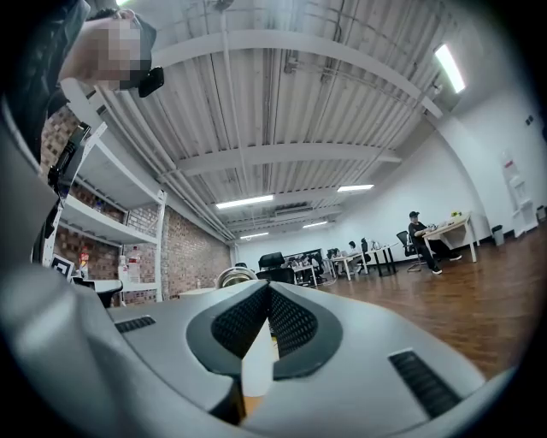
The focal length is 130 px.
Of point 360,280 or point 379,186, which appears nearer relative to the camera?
point 360,280

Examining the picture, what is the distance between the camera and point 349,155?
2.12 meters

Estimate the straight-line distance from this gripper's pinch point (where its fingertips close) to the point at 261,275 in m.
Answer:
1.57

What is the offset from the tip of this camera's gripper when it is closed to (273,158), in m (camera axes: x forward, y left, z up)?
(1.855, -0.026, 0.995)

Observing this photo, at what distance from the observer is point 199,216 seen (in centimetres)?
319.4

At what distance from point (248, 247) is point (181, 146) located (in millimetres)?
3831

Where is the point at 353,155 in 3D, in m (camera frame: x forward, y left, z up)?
(2.133, -1.592, 1.214)

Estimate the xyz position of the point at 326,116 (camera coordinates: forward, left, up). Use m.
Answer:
(1.628, -0.846, 1.573)

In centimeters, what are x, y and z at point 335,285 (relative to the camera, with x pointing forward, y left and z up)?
(320.3, -180.5, -192.7)

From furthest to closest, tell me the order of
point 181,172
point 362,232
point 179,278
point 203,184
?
point 362,232 → point 203,184 → point 179,278 → point 181,172

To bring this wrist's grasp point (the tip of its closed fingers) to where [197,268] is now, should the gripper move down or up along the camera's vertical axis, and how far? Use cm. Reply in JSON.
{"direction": "down", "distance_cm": 116.0}

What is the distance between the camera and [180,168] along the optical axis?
1.63m

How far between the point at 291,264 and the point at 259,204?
259.8cm

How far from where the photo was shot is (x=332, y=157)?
6.971ft

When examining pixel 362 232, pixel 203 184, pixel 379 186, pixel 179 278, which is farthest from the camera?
pixel 362 232

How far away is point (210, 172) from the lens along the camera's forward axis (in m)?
2.31

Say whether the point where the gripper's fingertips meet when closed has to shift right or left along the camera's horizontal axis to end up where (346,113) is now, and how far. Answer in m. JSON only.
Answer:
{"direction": "right", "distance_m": 1.208}

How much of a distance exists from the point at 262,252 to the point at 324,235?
2.49m

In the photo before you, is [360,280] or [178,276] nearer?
[178,276]

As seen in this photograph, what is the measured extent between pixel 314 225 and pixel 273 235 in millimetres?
1647

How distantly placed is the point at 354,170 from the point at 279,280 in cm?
338.7

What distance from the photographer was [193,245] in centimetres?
273.8

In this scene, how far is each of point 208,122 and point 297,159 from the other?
1.47 meters

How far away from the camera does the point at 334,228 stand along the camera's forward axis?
473.9 centimetres

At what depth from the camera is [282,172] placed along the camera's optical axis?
108.53 inches

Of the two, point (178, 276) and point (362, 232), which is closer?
point (178, 276)

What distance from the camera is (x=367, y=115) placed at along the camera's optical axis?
158.5cm
